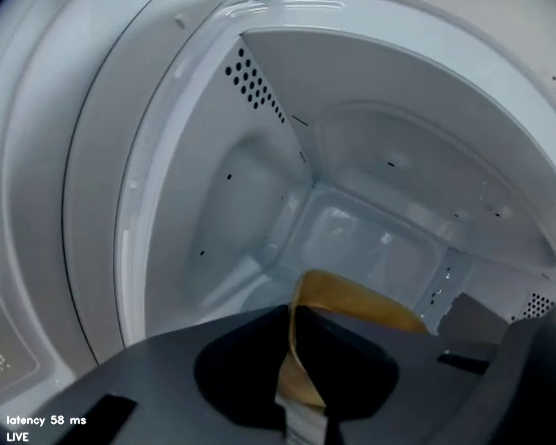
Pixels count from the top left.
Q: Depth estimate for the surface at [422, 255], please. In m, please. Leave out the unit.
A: 0.207
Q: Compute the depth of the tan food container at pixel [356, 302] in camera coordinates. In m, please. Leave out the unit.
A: 0.154
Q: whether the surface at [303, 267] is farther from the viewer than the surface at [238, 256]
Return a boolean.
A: true
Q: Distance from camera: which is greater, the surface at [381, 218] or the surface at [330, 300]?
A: surface at [381, 218]
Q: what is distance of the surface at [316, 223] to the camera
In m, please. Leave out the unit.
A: 0.279
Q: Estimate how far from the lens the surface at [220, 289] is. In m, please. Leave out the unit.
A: 0.138
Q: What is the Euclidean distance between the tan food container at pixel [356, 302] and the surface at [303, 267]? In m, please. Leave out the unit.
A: 0.137
